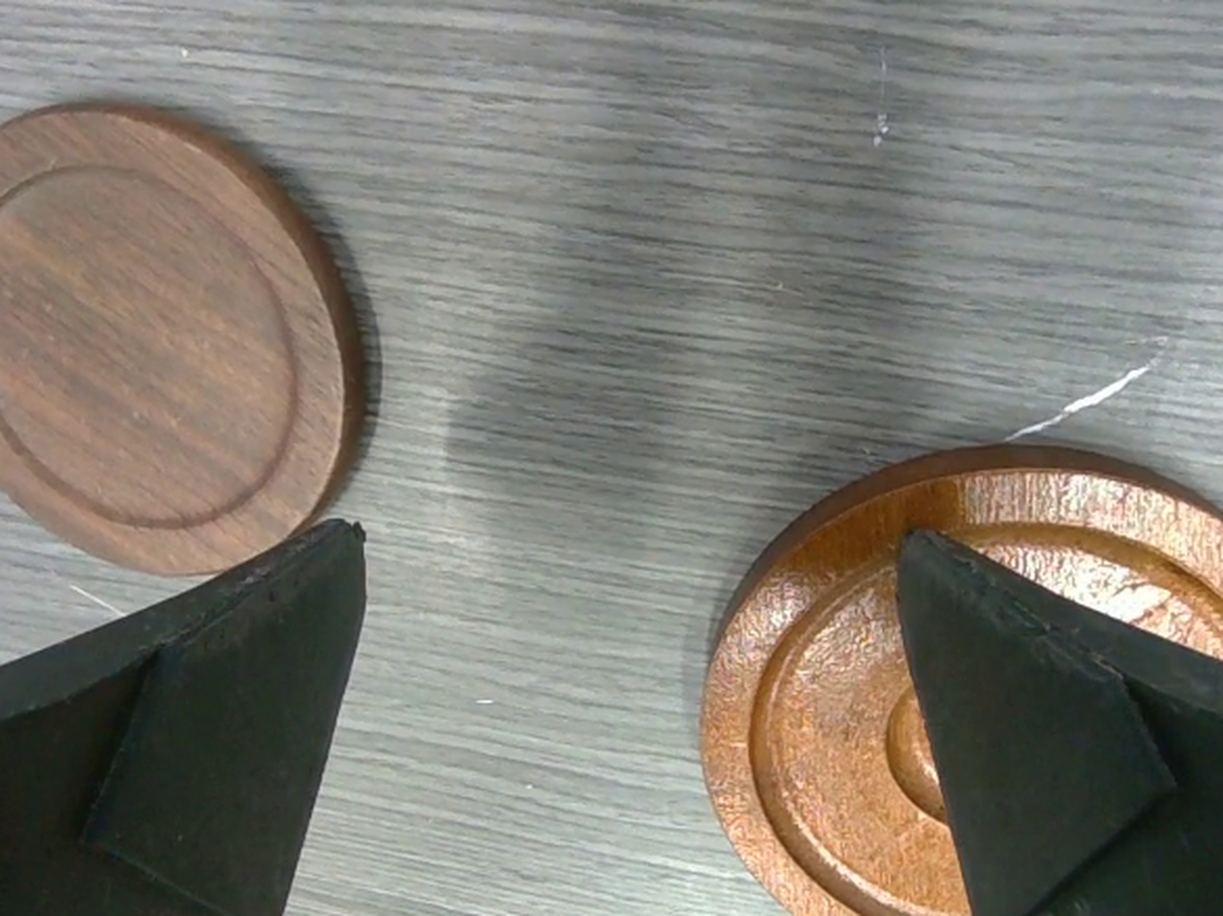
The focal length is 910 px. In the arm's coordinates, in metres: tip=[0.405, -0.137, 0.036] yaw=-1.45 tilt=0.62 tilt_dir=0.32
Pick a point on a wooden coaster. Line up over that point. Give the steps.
Wooden coaster: pixel (136, 316)
Going straight down, the gripper lands at: (643, 506)
Gap right in the image ≈ -0.094 m
Gap up in the image ≈ 0.035 m
Image right, in the arm's axes = (cos(yaw), sin(yaw)) = (cos(-1.45), sin(-1.45)) = (0.121, -0.993)
Image up, in the arm's axes = (-sin(yaw), cos(yaw)) = (0.993, 0.121)
Move = gap right × image right + gap up × image up = -0.094 × (0.121, -0.993) + 0.035 × (0.993, 0.121) = (0.023, 0.098) m
Target = tip + move = (0.405, -0.137) + (0.023, 0.098) = (0.428, -0.039) m
Distance to move = √(0.023² + 0.098²) = 0.101 m
Lined up already (within 0.02 m)? 0.101 ≥ 0.02, so no
